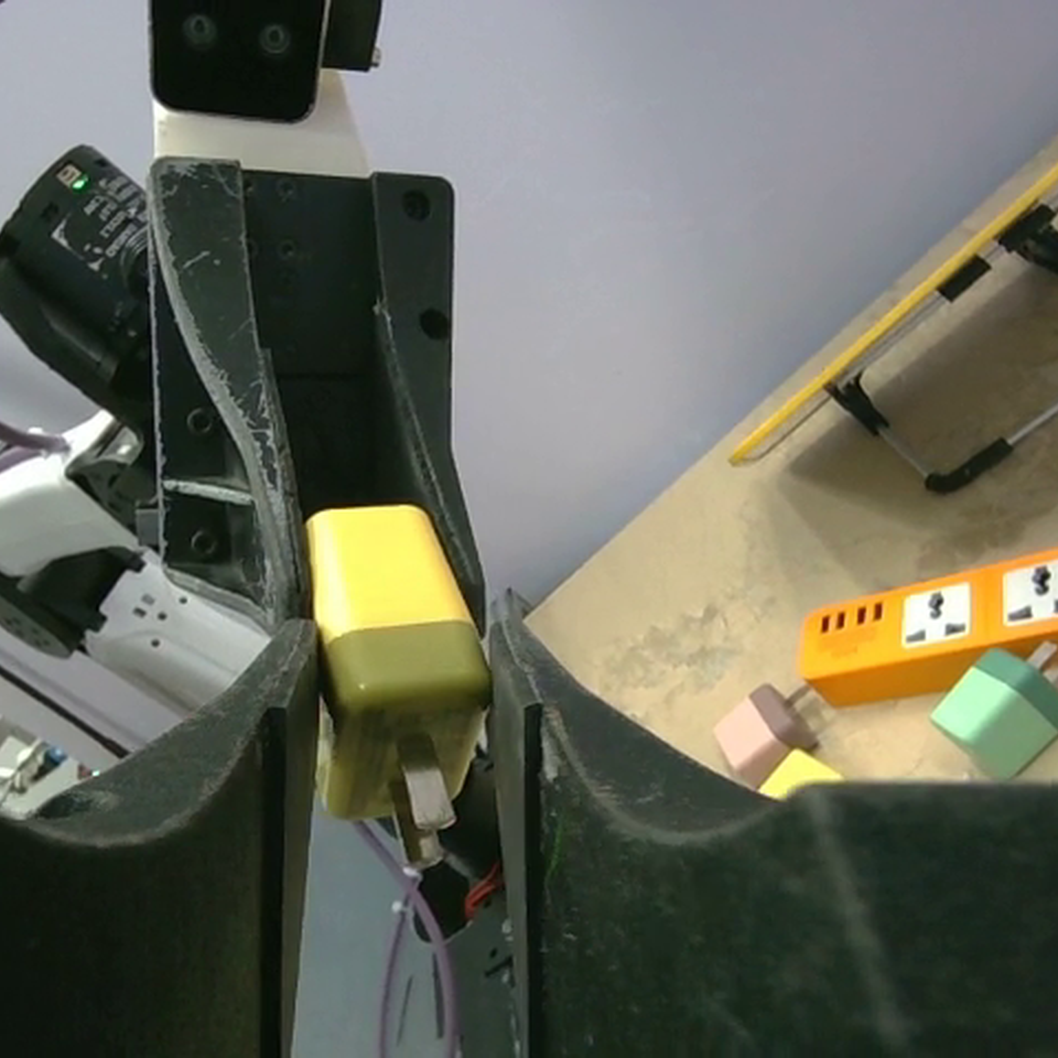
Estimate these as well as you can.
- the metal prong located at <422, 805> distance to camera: 0.138 meters.
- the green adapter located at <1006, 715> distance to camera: 0.378 meters.
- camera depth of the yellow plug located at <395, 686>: 0.131 meters.
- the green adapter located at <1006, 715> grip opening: 0.050 meters.
